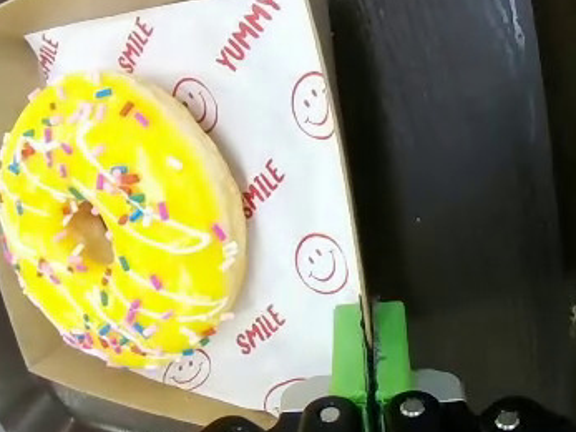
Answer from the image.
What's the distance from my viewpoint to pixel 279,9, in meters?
approximately 0.150 m
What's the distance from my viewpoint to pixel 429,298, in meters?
approximately 0.166 m
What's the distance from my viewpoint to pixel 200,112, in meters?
approximately 0.171 m
